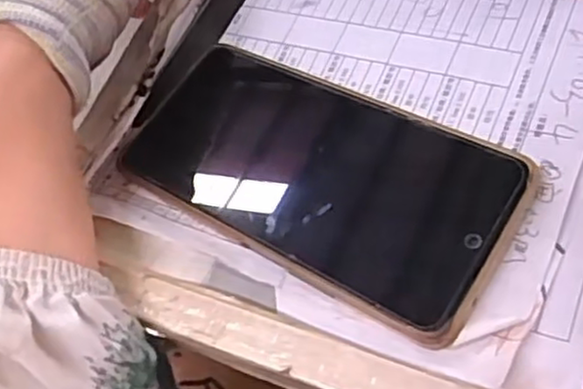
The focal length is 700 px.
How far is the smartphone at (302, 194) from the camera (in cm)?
27.9
